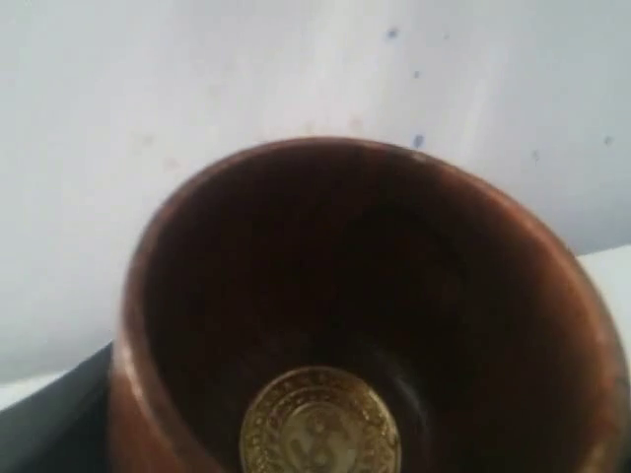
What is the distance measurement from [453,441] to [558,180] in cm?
43.0

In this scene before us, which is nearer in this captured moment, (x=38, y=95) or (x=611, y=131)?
(x=38, y=95)

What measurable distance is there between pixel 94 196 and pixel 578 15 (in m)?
0.455

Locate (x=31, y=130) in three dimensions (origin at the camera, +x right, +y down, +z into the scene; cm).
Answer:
(-23.3, -7.0, 40.4)

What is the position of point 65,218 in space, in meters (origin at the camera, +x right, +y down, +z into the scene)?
(-0.220, 0.003, 0.433)

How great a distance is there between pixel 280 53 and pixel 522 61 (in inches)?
8.52

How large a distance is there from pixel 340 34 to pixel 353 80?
0.127 feet

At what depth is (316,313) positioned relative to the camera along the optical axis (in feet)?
0.430

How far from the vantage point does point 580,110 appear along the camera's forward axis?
461 millimetres

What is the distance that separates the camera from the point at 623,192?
0.497 meters

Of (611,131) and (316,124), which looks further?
(611,131)

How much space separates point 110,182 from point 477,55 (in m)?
0.342

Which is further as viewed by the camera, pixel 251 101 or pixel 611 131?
pixel 611 131

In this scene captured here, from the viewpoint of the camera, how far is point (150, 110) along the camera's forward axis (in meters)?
0.411

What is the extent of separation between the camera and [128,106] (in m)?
0.407

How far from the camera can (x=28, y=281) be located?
17.69 inches

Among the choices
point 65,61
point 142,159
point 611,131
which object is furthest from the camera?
point 611,131

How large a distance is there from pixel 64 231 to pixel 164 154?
4.52 inches

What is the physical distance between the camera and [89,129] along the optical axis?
16.12 inches

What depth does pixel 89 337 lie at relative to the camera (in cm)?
47.9

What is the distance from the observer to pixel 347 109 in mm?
433

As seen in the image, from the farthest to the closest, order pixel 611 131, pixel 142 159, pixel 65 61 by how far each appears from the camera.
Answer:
pixel 611 131 > pixel 142 159 > pixel 65 61

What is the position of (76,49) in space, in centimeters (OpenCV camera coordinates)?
(-18.7, -13.0, 38.6)
